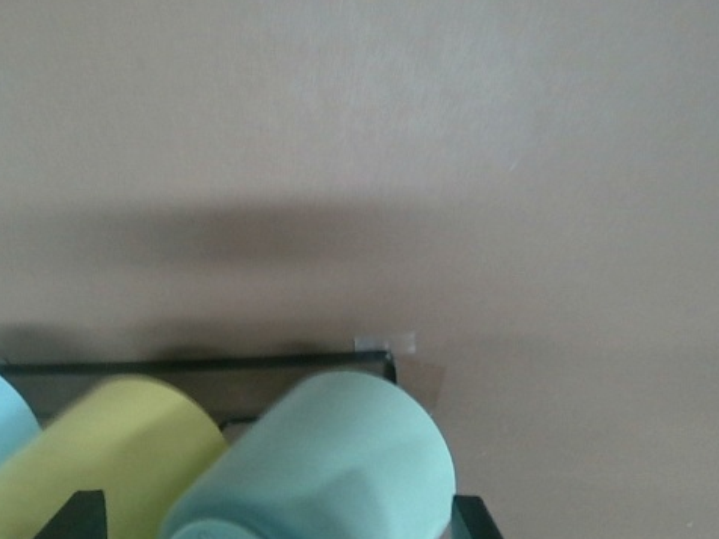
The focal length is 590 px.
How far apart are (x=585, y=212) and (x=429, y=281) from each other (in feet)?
0.265

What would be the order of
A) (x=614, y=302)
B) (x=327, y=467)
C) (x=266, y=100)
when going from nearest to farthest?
(x=327, y=467) < (x=266, y=100) < (x=614, y=302)

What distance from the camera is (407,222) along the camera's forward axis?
28.6 centimetres

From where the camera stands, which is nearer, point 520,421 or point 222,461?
point 222,461

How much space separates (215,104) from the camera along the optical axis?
0.272 meters

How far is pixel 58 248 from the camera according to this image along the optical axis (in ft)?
0.928

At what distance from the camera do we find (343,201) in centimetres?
28.3

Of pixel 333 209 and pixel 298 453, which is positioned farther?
pixel 333 209

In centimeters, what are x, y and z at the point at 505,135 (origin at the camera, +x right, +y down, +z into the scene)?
(6.7, -6.2, 28.0)

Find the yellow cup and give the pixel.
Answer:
[64, 482]

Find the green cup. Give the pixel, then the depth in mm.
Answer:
[305,511], 151 mm

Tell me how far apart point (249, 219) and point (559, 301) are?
158 millimetres

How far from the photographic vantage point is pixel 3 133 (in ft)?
0.890

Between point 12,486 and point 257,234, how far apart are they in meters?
0.159

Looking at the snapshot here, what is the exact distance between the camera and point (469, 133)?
27.9 cm

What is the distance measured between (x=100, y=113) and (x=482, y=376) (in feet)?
0.748

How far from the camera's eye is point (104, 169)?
276 millimetres

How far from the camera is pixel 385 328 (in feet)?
0.972

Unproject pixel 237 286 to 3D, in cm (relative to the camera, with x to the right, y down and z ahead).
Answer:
(-6.1, 0.8, 28.9)
